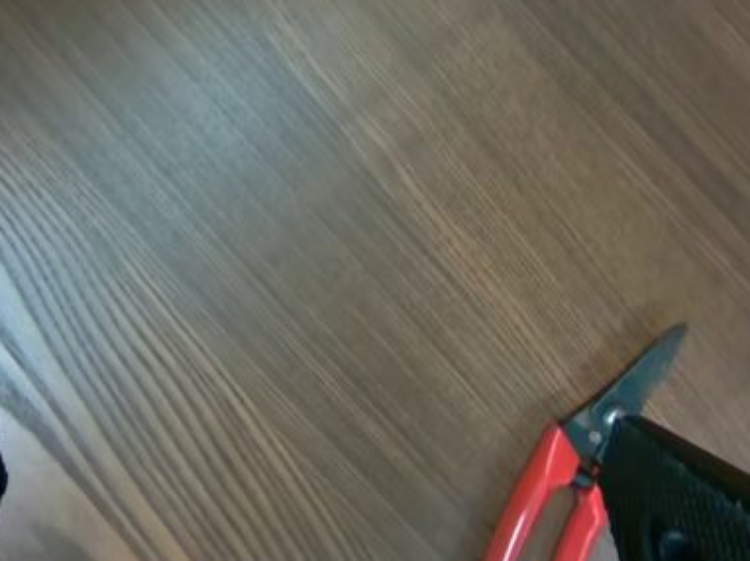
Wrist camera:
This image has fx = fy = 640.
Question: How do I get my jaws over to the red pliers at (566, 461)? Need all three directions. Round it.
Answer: 5 in right, then 7 in down, then 6 in forward

